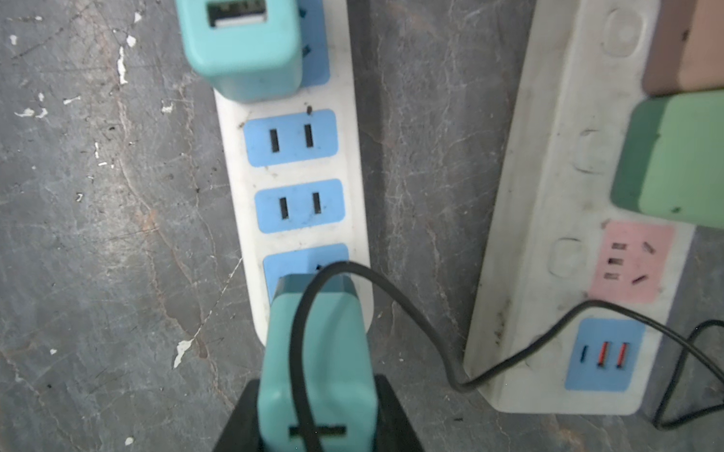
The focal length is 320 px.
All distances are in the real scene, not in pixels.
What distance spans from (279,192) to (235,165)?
1.9 cm

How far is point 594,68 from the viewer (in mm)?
136

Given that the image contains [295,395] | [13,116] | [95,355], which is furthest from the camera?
[95,355]

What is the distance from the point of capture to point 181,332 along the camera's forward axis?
0.15m

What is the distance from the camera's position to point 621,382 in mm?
176

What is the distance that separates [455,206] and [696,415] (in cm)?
20.8

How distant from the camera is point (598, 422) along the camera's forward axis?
224mm

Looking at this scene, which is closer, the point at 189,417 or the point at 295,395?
the point at 295,395

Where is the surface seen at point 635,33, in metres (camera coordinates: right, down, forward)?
(0.102, -0.069, 0.136)

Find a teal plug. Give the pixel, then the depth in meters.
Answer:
(315, 372), 0.073 meters

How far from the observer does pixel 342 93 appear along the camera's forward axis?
0.12 m

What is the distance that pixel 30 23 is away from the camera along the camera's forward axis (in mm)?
106

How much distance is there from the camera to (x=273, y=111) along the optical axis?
0.11m

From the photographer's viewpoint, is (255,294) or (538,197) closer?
(255,294)

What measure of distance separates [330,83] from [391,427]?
3.90 inches

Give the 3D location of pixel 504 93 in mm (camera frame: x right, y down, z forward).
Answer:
(66, -59, 161)

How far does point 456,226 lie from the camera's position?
0.562 feet

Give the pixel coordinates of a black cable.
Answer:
[512, 361]

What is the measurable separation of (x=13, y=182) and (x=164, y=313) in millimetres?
83
